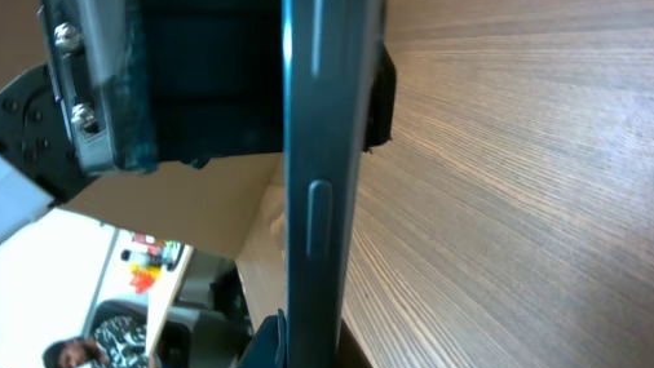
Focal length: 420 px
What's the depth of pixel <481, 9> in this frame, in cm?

44.8 cm

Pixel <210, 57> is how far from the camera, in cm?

12.7 cm

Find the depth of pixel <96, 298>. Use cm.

239.1 cm

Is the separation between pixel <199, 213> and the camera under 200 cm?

Yes

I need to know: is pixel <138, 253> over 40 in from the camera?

Yes

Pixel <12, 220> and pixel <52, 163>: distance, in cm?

4.1 cm

